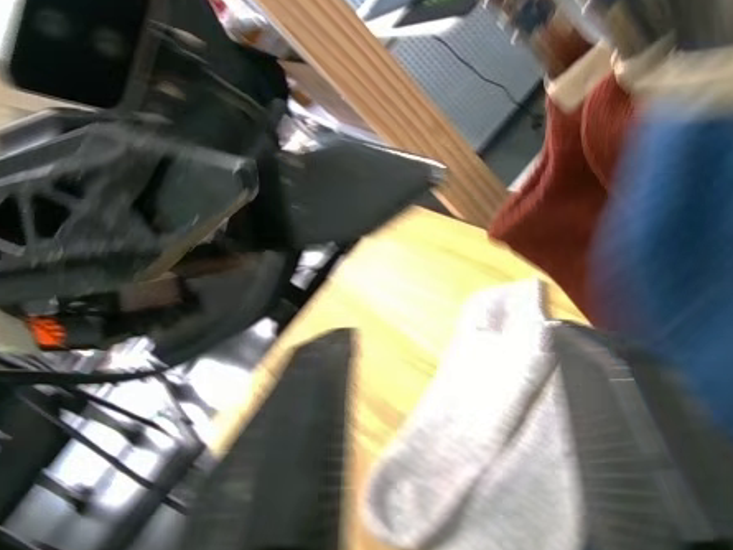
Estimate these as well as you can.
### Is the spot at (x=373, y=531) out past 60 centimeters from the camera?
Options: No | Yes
No

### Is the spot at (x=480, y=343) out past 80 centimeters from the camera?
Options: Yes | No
No

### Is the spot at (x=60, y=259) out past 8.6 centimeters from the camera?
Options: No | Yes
Yes

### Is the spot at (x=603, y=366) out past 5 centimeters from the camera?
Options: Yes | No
Yes

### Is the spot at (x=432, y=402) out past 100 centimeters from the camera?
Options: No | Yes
No

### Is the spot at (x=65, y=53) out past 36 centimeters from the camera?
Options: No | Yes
No

